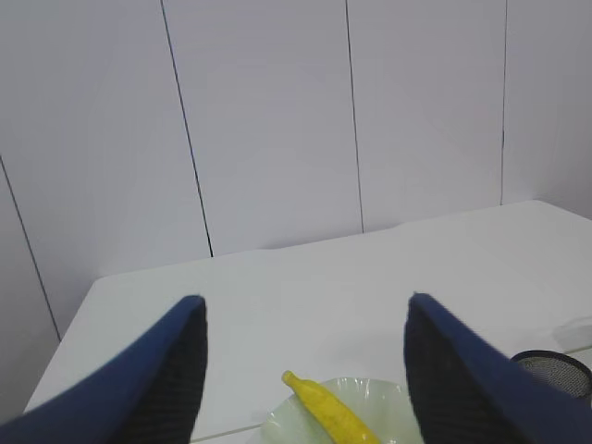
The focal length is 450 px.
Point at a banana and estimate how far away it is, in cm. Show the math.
Location: (333, 413)
Opposite edges: (318, 421), (340, 400)
Apparent span = √((340 − 318)² + (421 − 400)²) = 30 px
Physical span ≈ 3.5 cm
Distance = focal length × physical span ÷ apparent span = 450 × 3.5 ÷ 30 = 52.5 cm
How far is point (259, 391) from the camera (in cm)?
65.8
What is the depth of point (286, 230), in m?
1.148
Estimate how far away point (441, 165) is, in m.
1.165
